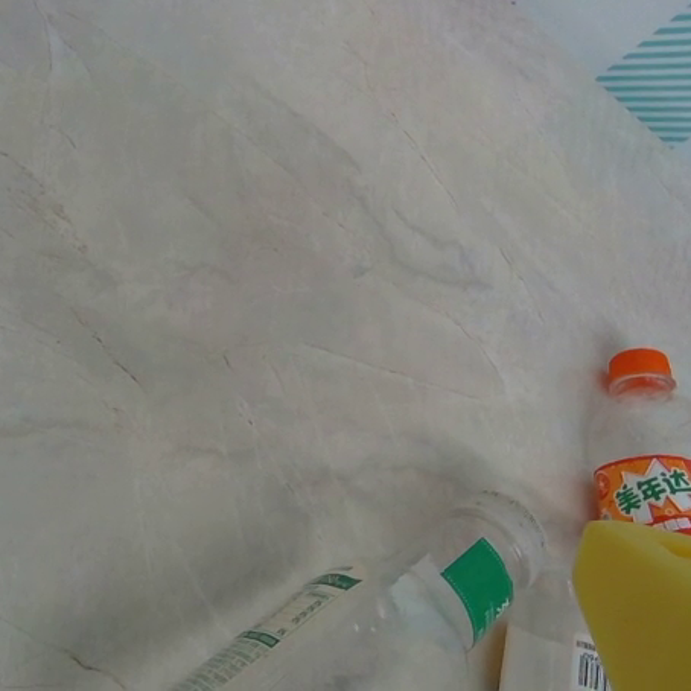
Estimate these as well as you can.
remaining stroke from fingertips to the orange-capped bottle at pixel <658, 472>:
15.3 centimetres.
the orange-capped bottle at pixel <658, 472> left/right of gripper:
Right.
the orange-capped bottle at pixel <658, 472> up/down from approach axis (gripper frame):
Down: 11.2 centimetres.
